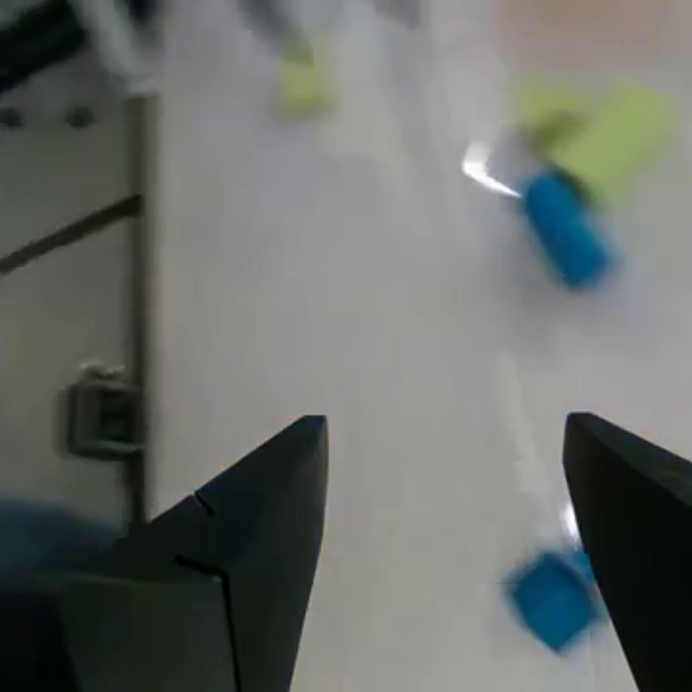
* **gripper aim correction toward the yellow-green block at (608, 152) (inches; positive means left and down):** -4, -1
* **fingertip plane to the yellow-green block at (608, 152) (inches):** 10
